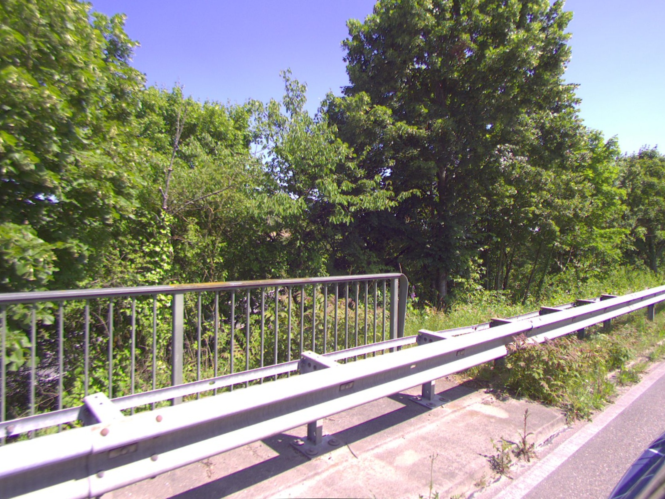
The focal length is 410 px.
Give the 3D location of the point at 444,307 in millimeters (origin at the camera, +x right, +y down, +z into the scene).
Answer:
(2983, 1484, 11011)

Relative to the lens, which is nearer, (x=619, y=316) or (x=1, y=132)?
(x=1, y=132)

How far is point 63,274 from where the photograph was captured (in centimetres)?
473

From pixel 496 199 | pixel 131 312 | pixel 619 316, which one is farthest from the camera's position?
pixel 496 199

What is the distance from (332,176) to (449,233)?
13.9 feet

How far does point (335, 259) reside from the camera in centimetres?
1130

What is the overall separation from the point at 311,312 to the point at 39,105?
242 inches

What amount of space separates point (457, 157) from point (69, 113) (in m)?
8.30

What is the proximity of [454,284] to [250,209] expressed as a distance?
649cm

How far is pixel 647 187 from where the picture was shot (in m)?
24.6

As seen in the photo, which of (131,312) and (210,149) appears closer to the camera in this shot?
(131,312)

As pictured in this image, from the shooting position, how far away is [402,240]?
10.8 metres

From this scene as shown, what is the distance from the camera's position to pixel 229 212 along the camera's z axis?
25.0 ft

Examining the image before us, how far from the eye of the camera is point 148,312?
5.90 meters

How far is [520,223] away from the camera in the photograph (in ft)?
46.9

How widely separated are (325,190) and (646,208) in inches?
1036

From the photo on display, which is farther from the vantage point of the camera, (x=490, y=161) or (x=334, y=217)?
(x=490, y=161)

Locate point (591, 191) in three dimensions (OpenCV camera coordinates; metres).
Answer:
(8.55, -1.86, 13.74)

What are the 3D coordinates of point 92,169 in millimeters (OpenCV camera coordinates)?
(-2529, -807, 4305)

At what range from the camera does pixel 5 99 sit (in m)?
3.38

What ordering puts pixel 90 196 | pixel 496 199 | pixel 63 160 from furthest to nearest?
1. pixel 496 199
2. pixel 90 196
3. pixel 63 160

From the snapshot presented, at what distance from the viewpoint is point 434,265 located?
35.1 feet

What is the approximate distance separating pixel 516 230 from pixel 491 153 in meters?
6.75
